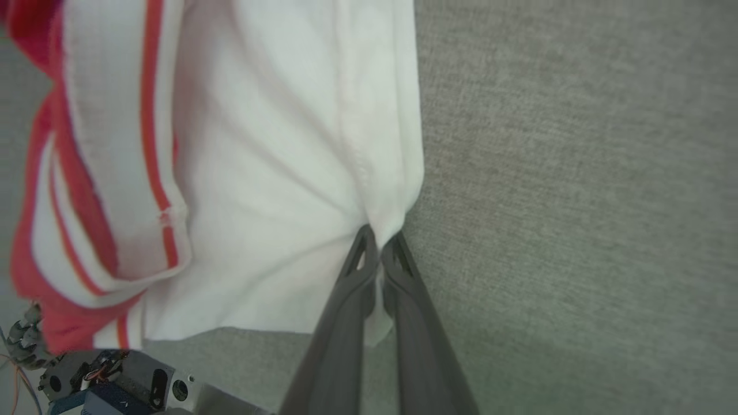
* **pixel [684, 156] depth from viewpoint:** 0.069 meters
